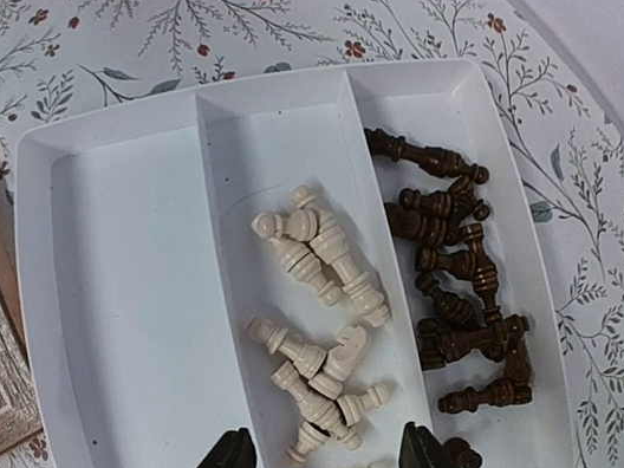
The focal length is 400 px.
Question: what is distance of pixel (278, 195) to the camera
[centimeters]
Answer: Seen from the camera, pixel (278, 195) lies at a depth of 21.6 centimetres.

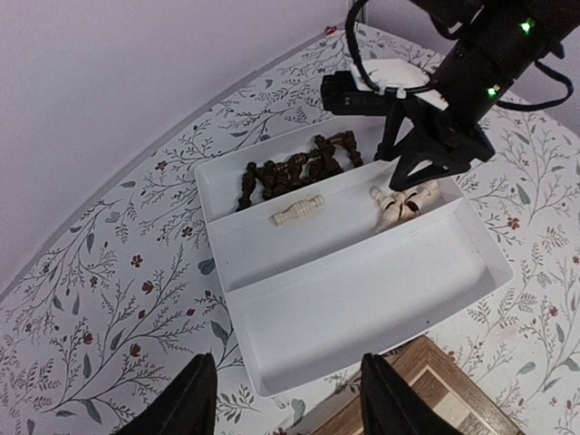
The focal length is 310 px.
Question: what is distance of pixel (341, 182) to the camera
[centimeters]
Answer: Seen from the camera, pixel (341, 182) lies at a depth of 33.8 centimetres.

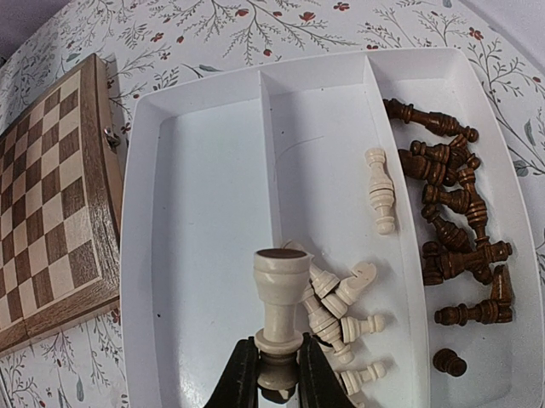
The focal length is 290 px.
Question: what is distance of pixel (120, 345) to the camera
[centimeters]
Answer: Seen from the camera, pixel (120, 345) lies at a depth of 19.0 centimetres.

